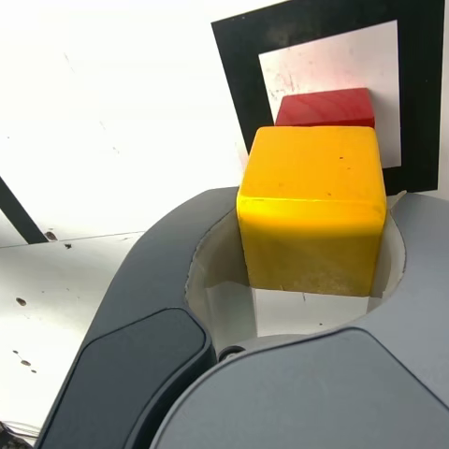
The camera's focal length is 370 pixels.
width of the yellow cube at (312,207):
1.6 inches.
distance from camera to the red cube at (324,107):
6.3 inches.
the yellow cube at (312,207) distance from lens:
3.8 inches.
